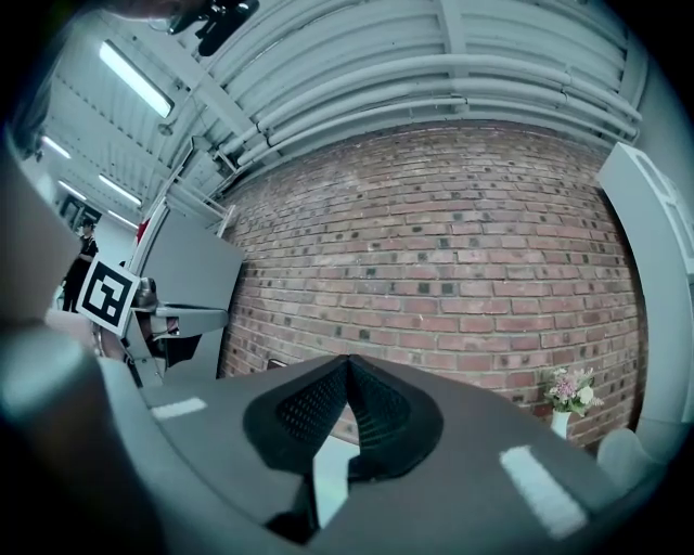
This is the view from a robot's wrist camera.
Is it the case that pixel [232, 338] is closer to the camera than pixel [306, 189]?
Yes.
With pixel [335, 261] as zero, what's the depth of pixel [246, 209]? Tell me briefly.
Roughly 0.584 meters.
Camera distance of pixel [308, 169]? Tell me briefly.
1.095 meters, roughly.
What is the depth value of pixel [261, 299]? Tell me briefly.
Its depth is about 0.806 meters.
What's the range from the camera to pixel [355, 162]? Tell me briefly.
Approximately 0.913 meters.
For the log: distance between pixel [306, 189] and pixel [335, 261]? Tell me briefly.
Best guess: 0.631 meters.
